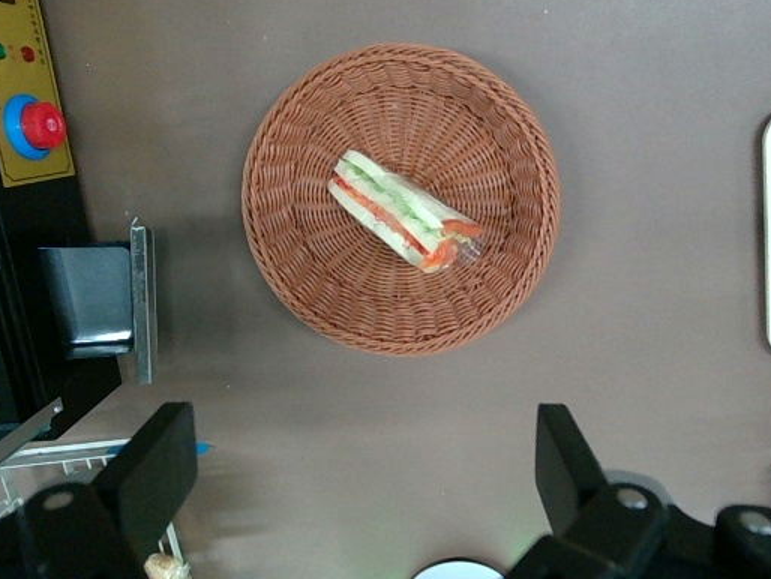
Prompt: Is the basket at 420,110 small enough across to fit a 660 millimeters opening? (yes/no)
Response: yes

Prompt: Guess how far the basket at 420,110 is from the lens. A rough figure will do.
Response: About 55 centimeters from the camera.

